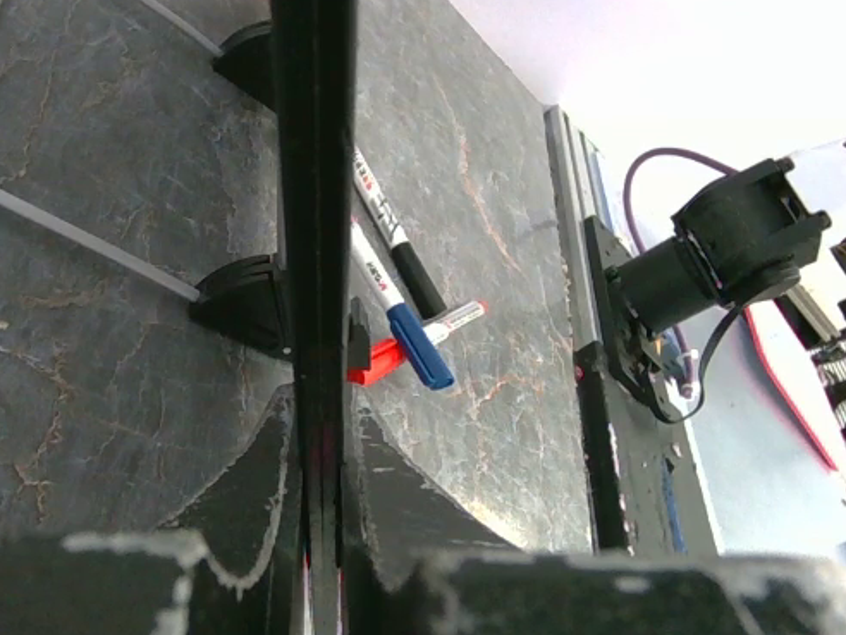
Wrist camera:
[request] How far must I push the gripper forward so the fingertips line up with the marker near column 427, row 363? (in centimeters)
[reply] 10.6 cm
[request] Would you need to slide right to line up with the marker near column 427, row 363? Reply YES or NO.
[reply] YES
